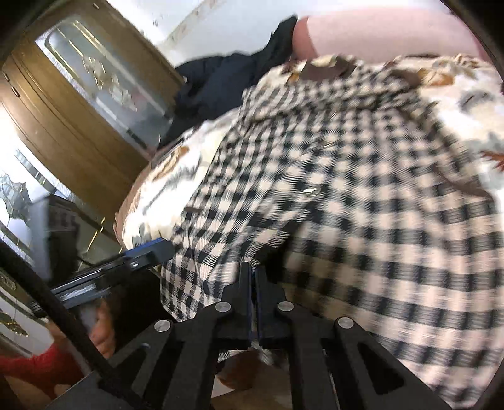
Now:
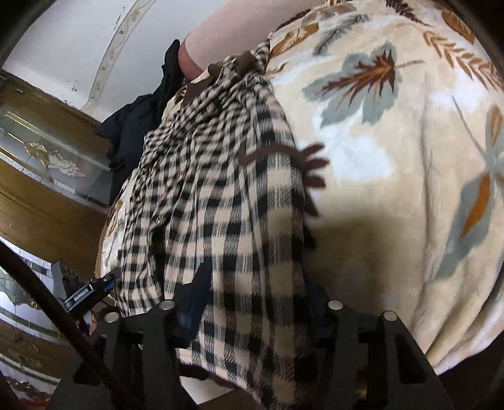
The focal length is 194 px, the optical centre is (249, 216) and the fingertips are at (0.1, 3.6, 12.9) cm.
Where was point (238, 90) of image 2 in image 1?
[404, 102]
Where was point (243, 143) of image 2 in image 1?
[437, 164]
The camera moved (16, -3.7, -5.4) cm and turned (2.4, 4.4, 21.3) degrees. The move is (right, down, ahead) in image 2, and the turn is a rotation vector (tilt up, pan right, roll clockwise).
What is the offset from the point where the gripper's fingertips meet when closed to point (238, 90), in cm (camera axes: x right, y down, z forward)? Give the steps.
Match in image 1: (404, 102)
Lens distortion: too large to triangulate
Estimated depth: about 25.6 cm
Right of the camera: about -1.7 cm
Down from the camera: about -19.5 cm
From the fingertips = (right, down, depth) - fingertips = (-1.7, -19.5, 25.6) - (0.1, 3.6, 12.9) = (-1.8, -23.1, 12.7) cm
Would closing now pinch that exact spot? no
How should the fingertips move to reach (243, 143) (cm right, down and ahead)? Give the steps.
Match in image 1: (437, 164)
Lens distortion: too large to triangulate
Estimated depth: about 19.0 cm
Right of the camera: about -0.6 cm
Down from the camera: about -7.5 cm
From the fingertips = (right, down, depth) - fingertips = (-0.6, -7.5, 19.0) - (0.1, 3.6, 12.9) = (-0.7, -11.1, 6.1) cm
Would closing now pinch that exact spot? no
